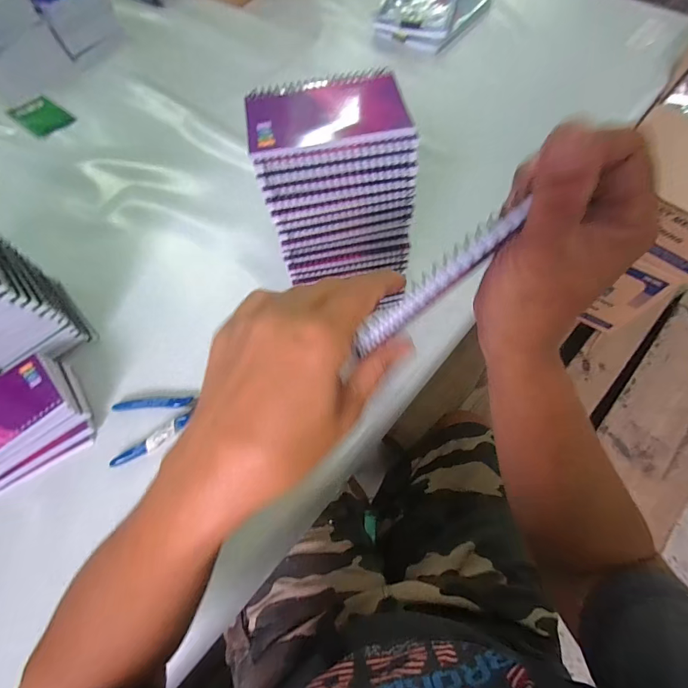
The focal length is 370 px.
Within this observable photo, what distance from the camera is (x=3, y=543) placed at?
419 millimetres

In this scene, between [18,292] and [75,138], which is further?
[75,138]

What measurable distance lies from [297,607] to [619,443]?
39.29 inches

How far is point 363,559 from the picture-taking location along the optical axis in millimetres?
469

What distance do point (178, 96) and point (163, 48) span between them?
166 mm

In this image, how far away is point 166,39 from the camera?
789 mm

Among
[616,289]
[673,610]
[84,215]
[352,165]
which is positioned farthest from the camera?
[616,289]

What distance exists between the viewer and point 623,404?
1021 mm

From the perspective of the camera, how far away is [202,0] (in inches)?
32.74

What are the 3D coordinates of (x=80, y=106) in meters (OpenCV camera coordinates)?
(-0.497, -0.449, 0.692)

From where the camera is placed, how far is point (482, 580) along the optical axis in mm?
416

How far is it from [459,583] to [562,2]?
116.5 centimetres

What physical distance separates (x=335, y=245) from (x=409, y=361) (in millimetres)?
164

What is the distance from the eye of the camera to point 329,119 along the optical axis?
0.300m

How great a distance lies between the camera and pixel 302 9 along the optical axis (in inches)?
31.79

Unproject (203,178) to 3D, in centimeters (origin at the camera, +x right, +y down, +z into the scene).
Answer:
(-22.9, -26.9, 59.6)

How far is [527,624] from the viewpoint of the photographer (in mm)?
392

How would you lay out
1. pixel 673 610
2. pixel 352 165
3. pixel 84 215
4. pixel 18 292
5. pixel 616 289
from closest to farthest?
pixel 673 610 → pixel 352 165 → pixel 18 292 → pixel 84 215 → pixel 616 289

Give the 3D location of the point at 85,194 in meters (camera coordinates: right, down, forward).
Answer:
(-0.453, -0.262, 0.642)

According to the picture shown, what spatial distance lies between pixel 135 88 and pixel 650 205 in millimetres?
882

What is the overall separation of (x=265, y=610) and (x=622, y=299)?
43.43 inches

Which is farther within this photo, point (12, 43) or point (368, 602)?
point (12, 43)

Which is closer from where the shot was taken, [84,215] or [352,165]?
[352,165]
